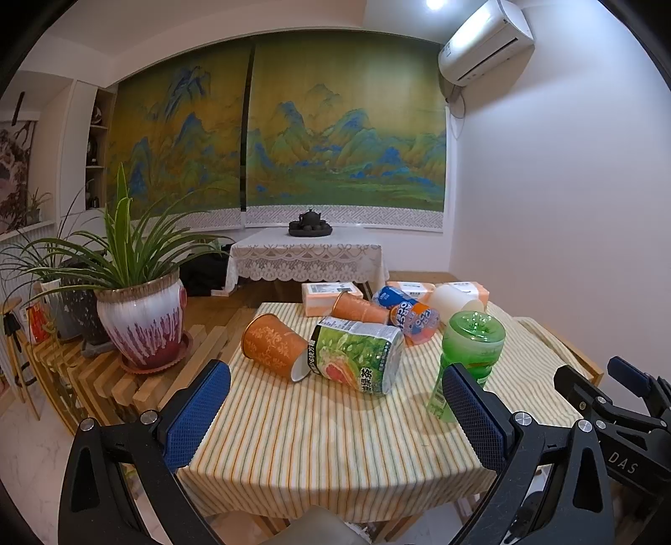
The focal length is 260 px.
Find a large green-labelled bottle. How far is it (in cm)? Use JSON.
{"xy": [356, 358], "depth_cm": 26.8}
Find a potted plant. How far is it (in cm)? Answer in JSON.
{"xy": [141, 318], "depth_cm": 27.3}
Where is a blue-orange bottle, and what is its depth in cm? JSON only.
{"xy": [409, 315], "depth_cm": 40.1}
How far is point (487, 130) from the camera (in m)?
1.171
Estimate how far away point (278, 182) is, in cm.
170.5
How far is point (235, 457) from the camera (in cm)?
19.4
